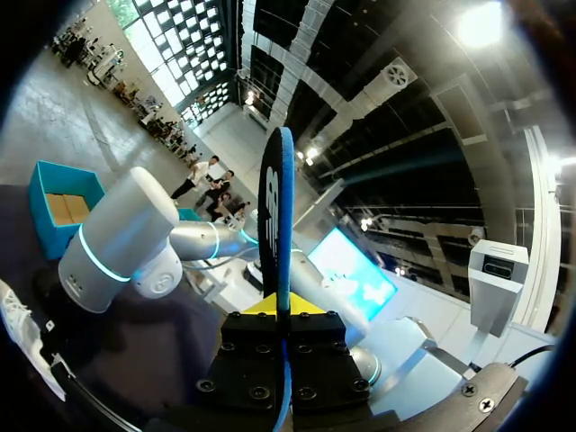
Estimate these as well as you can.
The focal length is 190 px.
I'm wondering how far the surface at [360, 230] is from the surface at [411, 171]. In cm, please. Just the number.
439.6
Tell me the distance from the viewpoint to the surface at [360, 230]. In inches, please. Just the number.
332.5
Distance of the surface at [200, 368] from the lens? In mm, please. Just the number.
479
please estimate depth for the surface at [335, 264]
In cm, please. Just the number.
189.6
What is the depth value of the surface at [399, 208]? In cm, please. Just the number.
593.4
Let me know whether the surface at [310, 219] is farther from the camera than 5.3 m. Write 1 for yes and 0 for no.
1
